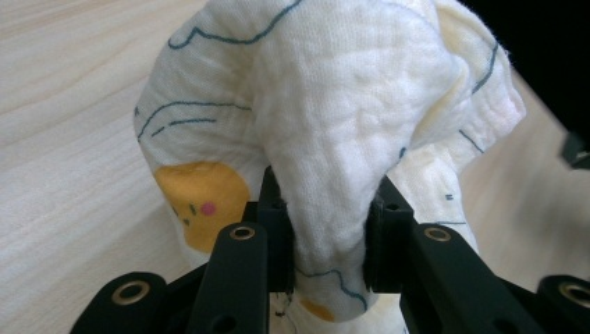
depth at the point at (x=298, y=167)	7.5 centimeters.
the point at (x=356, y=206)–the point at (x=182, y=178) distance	5.3 centimeters.
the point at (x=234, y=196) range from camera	9.5 centimeters.
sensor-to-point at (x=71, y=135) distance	14.4 centimeters.
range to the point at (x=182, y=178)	9.2 centimeters.
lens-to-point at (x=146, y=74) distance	16.8 centimeters.
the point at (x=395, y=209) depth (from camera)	7.6 centimeters.
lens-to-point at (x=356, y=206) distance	7.4 centimeters.
